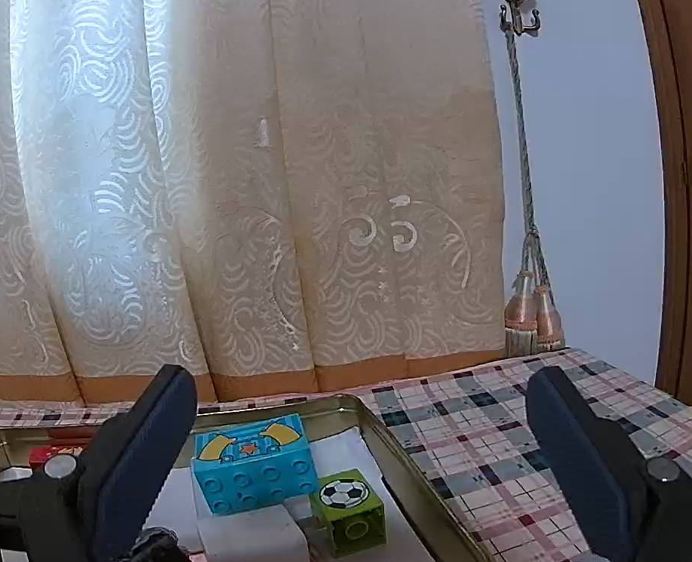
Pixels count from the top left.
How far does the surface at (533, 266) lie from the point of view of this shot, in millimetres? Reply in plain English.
The estimated depth of the surface at (533, 266) from the camera is 520 millimetres.
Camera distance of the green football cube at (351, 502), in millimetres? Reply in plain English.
From the viewpoint of this photo, the green football cube at (351, 502) is 229 millimetres away.
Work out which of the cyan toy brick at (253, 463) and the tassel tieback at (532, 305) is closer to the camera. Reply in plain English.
Comparing how far the cyan toy brick at (253, 463) and the tassel tieback at (532, 305) are from the camera, the nearer is the cyan toy brick.
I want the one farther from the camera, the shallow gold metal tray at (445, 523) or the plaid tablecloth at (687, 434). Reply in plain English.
Between the shallow gold metal tray at (445, 523) and the plaid tablecloth at (687, 434), the greater distance from the camera belongs to the plaid tablecloth.
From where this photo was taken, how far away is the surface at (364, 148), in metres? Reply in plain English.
The range from the camera to the surface at (364, 148) is 0.394 metres.
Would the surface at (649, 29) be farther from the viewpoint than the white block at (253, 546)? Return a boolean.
True
